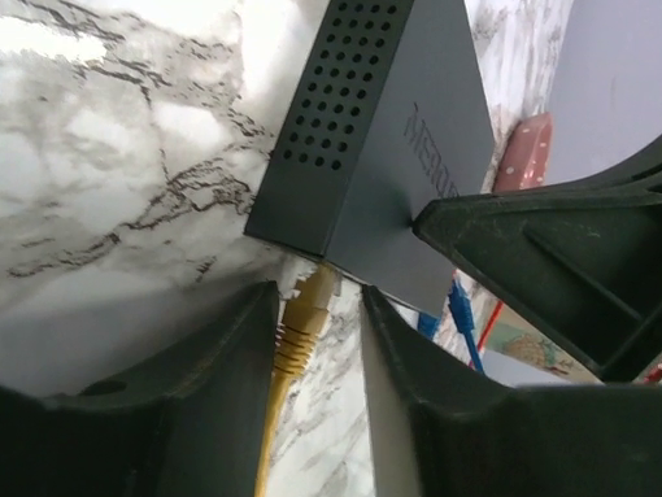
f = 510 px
Report the point-to-point distance between the spot at pixel [16, 357] and the spot at pixel [373, 178]. I need it in millimeters. Roughly is fine.
Answer: 91 mm
Report the point-to-point distance between the spot at pixel [602, 221] and the spot at pixel [445, 201]. I need it in millimeters. Roughly is fine.
Answer: 53 mm
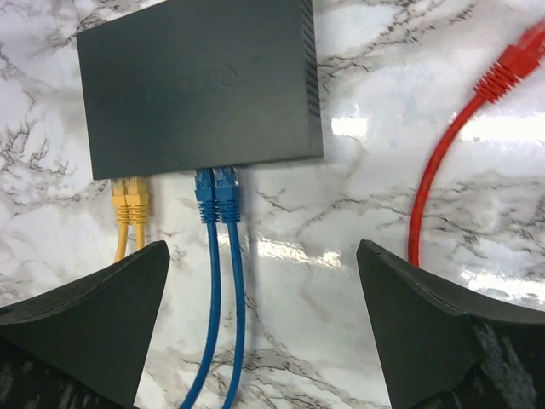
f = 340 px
Report the point-to-point distance between the spot at pixel [467, 218] and the spot at pixel [180, 19]. I need it in millimeters. Roughly is fine.
Answer: 190 mm
Report the point-to-point distance between the spot at pixel [467, 44] and the spot at pixel [287, 105]. I need it in millimeters. Roughly is fine.
Answer: 90 mm
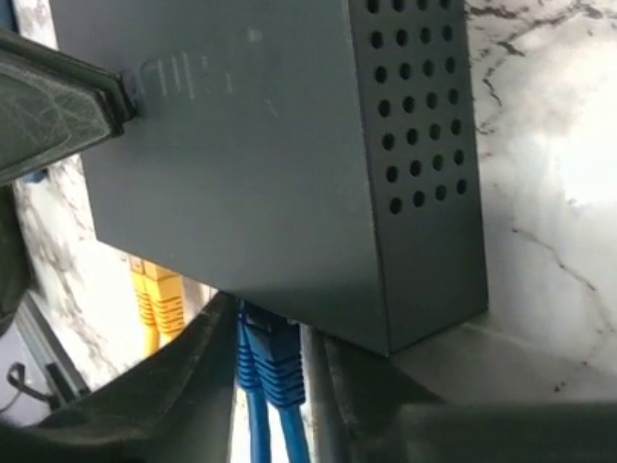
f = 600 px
Report the point-to-point distance between the spot at pixel [521, 200] and the spot at pixel [261, 439]. I need it in millimeters. Roughly is fine.
Answer: 99 mm
Report the point-to-point distance between the spot at pixel [397, 184] and the spot at pixel [341, 156]. I need it in millimeters. Roughly is fine.
Answer: 10 mm
